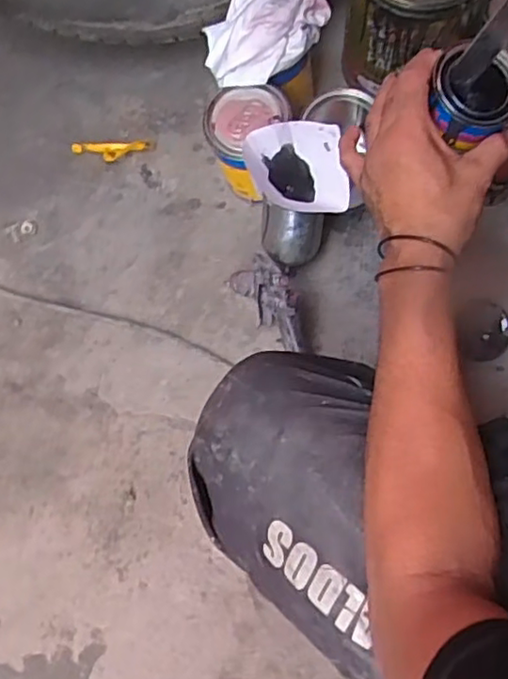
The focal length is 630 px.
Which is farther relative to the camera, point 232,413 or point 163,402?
point 163,402

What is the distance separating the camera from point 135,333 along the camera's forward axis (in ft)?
2.777

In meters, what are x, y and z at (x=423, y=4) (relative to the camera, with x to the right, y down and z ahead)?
(0.185, -0.366, 0.657)

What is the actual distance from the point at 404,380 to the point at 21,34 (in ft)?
2.839

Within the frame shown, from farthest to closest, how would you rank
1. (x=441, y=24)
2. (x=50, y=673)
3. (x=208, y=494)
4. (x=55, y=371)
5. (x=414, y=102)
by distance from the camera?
(x=55, y=371), (x=50, y=673), (x=441, y=24), (x=208, y=494), (x=414, y=102)

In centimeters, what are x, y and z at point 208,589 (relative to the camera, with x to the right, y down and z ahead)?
(-5.2, 29.4, 76.7)

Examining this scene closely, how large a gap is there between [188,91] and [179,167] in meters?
0.111

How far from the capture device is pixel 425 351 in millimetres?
406

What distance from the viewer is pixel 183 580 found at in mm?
769

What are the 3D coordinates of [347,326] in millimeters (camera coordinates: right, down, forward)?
(123, -17, 814)

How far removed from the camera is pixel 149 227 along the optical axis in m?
0.880

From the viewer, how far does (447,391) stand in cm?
39.9

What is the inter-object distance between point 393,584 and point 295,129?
0.509m

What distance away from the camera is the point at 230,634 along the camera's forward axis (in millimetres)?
756

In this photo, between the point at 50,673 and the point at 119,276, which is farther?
the point at 119,276

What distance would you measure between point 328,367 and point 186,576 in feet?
1.314

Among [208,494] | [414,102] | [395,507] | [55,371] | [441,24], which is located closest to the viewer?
[395,507]

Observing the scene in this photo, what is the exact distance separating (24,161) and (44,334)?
10.24 inches

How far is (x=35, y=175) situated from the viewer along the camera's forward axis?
917 millimetres

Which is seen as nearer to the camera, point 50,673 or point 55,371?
point 50,673

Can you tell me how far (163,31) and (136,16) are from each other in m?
0.037

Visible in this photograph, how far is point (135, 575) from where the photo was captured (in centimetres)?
77.1

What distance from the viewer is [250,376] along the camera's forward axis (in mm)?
461
